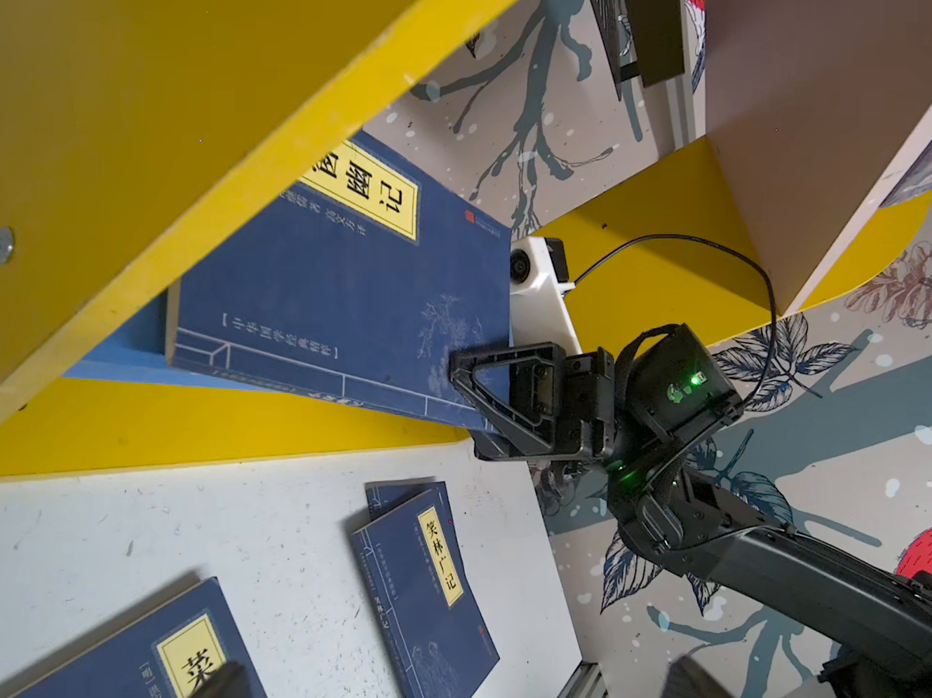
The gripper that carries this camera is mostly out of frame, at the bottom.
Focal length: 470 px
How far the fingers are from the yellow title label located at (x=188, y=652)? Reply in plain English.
Roughly 24.5 cm.

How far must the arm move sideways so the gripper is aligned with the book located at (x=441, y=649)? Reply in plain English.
It's 1.0 cm left.

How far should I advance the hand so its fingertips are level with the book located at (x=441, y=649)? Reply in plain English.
About 24.5 cm along the axis.

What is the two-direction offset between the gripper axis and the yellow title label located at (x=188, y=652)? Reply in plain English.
The gripper should go 15.0 cm left and 14.9 cm down.

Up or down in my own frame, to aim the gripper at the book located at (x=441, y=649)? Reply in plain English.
To aim directly at the book located at (x=441, y=649), the end effector must shift, in its own frame, down.

